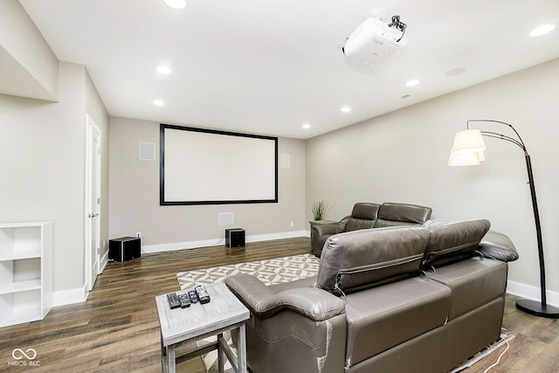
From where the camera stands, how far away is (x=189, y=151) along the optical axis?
545 cm

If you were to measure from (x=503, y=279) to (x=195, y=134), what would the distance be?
17.9ft

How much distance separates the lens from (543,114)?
9.36 ft

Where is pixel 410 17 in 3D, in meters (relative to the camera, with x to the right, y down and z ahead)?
(1.11, -1.43, 2.09)

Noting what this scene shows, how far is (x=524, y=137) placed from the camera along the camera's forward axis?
3.00m

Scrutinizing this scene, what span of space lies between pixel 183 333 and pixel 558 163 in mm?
4015

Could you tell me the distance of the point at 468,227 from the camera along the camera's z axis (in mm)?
1855

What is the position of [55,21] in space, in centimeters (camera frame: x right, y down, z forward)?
(-193, -142, 212)

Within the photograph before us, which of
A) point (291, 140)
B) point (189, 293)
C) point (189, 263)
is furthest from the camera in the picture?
point (291, 140)

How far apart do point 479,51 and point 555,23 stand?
533 mm

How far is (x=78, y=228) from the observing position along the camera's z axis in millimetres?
2789

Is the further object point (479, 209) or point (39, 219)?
point (479, 209)

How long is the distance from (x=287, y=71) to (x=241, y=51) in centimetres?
64

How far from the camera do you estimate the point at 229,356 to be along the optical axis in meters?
1.52

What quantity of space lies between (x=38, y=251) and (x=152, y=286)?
126 centimetres

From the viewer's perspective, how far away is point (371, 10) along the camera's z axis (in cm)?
200

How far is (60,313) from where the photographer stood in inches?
101

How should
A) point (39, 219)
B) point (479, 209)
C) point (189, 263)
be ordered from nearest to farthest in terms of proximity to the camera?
point (39, 219) < point (479, 209) < point (189, 263)

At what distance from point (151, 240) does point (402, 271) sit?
490 cm

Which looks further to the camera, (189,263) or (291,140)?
(291,140)

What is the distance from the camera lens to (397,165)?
447 cm

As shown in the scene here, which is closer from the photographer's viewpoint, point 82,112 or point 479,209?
point 82,112

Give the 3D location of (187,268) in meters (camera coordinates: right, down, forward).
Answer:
(-1.50, 1.34, 4.02)
